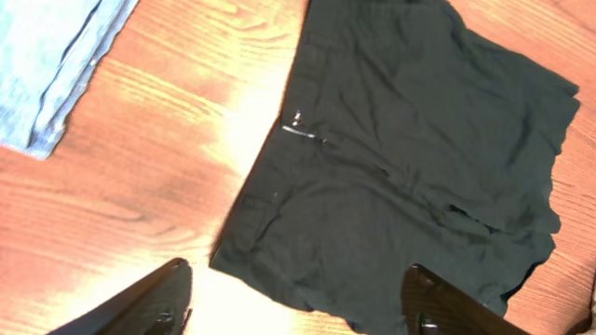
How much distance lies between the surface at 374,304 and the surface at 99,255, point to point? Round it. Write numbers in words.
Thirty-seven centimetres
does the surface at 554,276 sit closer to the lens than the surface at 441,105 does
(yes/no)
No
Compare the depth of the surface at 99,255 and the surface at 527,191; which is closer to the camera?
The surface at 99,255
